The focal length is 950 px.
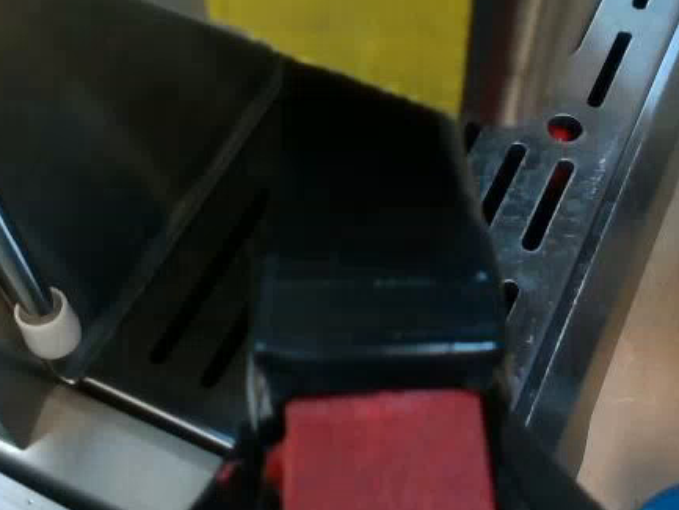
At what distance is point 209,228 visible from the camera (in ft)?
0.925

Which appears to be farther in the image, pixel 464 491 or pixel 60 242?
pixel 60 242

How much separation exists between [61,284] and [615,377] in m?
0.184

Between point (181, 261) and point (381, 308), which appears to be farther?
point (181, 261)

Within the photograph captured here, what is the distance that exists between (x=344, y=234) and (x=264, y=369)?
17mm

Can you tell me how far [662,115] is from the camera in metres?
0.310

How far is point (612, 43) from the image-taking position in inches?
12.83

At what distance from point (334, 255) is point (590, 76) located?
24.3 cm

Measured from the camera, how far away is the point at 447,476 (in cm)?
8.8

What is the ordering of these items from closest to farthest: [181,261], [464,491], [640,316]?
1. [464,491]
2. [181,261]
3. [640,316]

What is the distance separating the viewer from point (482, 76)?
0.269 feet

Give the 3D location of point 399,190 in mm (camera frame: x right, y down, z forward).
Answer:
(7, -7, 105)

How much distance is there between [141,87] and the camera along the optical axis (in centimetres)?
24.0

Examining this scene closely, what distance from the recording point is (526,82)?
0.082 meters

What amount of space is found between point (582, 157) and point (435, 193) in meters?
0.206

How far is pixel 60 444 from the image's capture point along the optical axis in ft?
0.808

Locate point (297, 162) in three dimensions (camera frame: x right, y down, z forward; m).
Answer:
(-0.005, -0.010, 0.108)

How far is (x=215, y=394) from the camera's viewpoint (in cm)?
25.1

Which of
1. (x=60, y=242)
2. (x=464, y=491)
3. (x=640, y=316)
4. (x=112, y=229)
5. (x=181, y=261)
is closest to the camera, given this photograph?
(x=464, y=491)

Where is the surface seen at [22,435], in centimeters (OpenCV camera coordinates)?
(-8.1, 4.6, 24.5)

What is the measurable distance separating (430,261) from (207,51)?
18.5 cm

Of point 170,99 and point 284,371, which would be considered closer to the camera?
point 284,371
